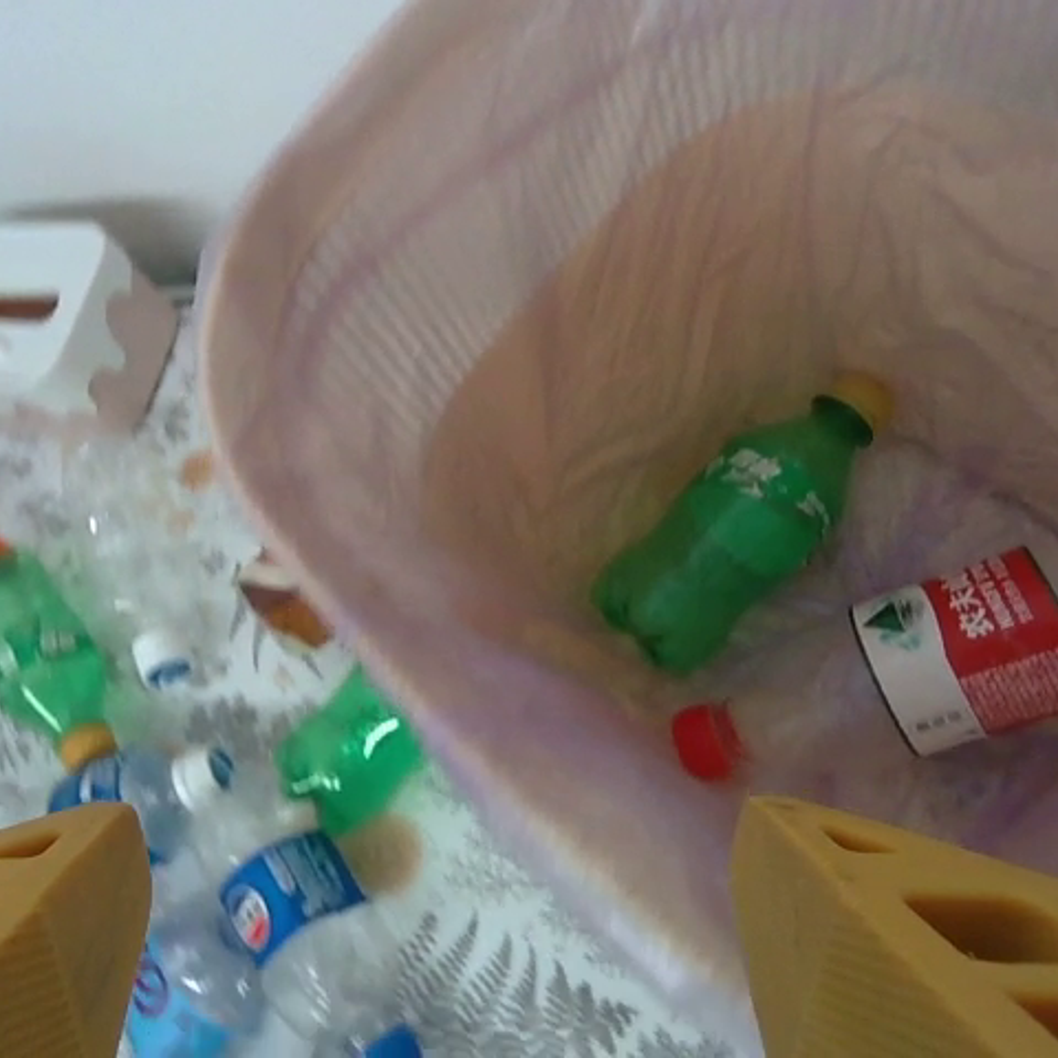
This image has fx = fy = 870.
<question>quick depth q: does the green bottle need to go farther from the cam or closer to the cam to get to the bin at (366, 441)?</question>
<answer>closer</answer>
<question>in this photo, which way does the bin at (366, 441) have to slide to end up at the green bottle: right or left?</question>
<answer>right</answer>
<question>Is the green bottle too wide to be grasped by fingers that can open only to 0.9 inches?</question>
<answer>yes</answer>
